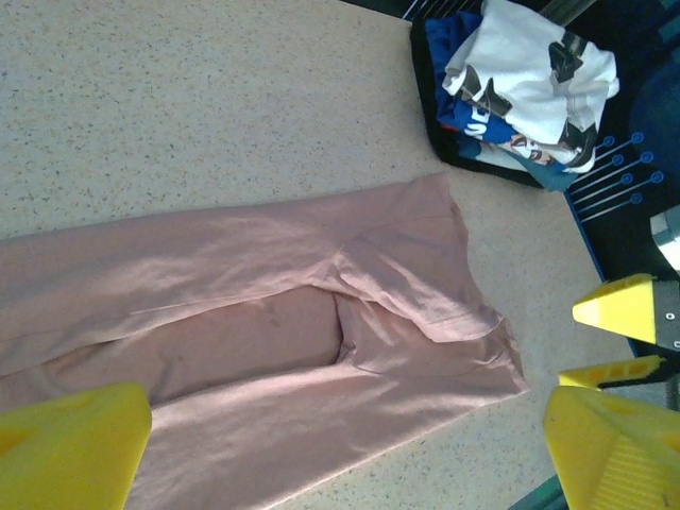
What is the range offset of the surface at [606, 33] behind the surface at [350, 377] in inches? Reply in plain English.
11.7 inches, approximately.
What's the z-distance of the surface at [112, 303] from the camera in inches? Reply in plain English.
The surface at [112, 303] sits about 12.6 inches away.
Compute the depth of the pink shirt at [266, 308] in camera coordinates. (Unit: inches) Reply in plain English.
Looks like 15.0 inches.
